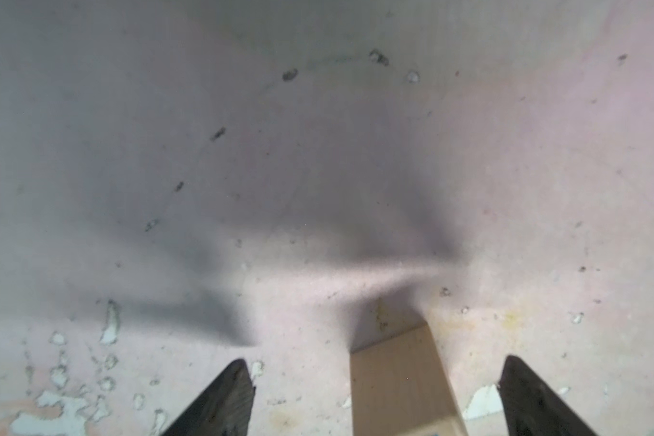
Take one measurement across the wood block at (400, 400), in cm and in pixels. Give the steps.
True span ≈ 2.8 cm
Opposite edges: (352, 418), (449, 384)
Span in pixels = √((449 - 352)² + (418 - 384)²) = 103 px
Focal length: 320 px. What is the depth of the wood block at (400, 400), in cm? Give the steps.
Distance from the camera = focal length · true span / span in pixels = 320 · 2.8 / 103 = 8.7 cm
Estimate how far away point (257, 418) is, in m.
0.11
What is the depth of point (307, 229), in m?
0.09
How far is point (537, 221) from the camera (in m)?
0.10
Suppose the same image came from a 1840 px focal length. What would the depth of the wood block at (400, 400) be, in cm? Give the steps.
Distance from the camera = focal length · true span / span in pixels = 1840 · 2.8 / 103 = 50.0 cm
